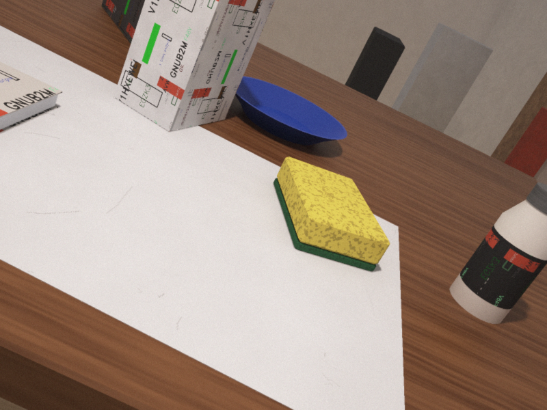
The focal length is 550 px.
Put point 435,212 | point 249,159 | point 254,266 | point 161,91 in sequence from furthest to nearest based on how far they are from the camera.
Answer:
point 435,212
point 249,159
point 161,91
point 254,266

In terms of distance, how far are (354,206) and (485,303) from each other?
0.388 feet

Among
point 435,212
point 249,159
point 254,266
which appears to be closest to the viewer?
point 254,266

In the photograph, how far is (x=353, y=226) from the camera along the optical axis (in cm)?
38.3

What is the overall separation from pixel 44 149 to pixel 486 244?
313mm

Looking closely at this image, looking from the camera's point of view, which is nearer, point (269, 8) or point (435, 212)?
point (269, 8)

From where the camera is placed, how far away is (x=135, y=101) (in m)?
0.465

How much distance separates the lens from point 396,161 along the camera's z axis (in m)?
0.695

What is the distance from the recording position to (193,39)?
1.411 ft

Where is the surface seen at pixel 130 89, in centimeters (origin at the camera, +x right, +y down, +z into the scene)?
(-12.1, -9.7, 46.4)

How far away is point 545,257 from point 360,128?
0.411 metres

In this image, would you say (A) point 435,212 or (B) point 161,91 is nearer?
(B) point 161,91

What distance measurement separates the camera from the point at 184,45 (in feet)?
1.425

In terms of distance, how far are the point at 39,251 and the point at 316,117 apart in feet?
1.437

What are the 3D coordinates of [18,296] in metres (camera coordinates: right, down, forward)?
(-0.109, 0.039, 0.235)

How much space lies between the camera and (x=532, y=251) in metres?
0.382

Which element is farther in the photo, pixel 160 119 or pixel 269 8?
pixel 269 8

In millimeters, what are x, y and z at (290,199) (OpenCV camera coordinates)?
(13, -4, 410)

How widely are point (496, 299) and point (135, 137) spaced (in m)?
0.294

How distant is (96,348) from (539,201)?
306 mm

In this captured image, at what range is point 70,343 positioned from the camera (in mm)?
225

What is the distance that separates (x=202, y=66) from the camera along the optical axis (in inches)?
17.61

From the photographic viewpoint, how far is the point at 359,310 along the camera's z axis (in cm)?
34.4
